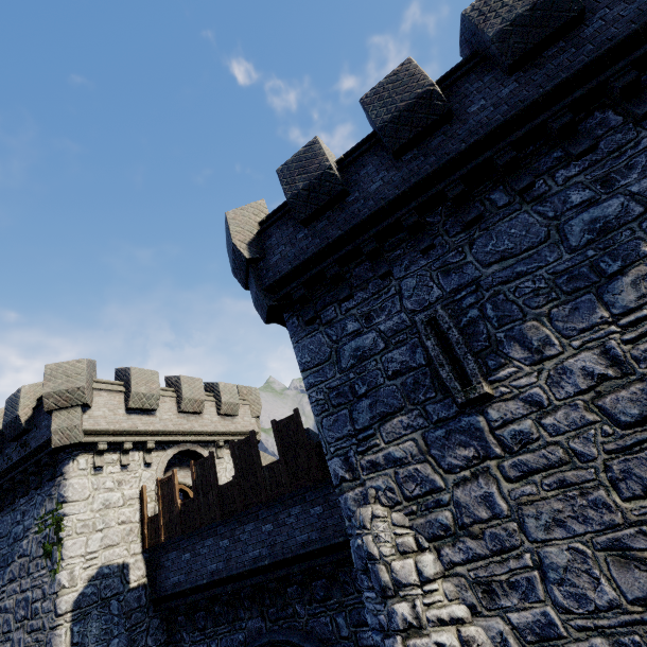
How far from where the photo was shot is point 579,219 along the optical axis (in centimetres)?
582

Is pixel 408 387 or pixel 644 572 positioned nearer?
pixel 644 572

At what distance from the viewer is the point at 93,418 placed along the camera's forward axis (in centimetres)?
1292

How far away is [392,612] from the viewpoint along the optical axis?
17.8 ft

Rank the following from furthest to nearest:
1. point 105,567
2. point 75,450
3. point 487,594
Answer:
point 75,450 → point 105,567 → point 487,594

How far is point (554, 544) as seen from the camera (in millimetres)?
4874

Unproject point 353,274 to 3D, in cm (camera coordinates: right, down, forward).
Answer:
(70, -114, 789)

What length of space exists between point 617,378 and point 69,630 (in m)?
15.3

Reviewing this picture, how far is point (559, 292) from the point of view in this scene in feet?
18.6

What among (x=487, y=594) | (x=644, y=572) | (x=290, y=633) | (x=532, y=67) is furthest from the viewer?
(x=290, y=633)

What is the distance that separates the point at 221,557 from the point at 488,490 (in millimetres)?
9486

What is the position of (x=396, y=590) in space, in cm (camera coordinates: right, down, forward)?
(118, 434, 553)

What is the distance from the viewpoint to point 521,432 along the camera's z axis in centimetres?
543

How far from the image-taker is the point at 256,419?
67.9 ft

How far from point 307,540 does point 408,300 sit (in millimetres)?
7478

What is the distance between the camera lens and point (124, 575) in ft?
38.4

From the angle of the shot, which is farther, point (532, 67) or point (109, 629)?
point (109, 629)

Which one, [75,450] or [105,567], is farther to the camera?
[75,450]

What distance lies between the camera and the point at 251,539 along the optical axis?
34.6ft

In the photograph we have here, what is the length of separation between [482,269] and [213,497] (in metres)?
10.9

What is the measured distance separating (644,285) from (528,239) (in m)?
1.78

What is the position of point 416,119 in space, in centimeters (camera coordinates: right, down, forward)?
(193, -425, 709)

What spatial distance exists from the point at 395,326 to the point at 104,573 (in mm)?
12820
